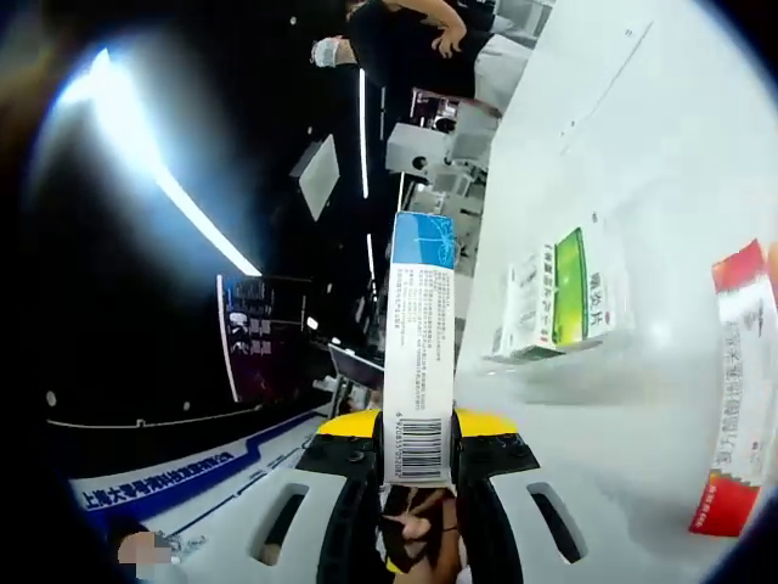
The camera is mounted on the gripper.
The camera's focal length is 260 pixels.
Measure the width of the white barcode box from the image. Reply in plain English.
It measures about 29 mm.
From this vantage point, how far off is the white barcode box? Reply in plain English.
Roughly 113 mm.
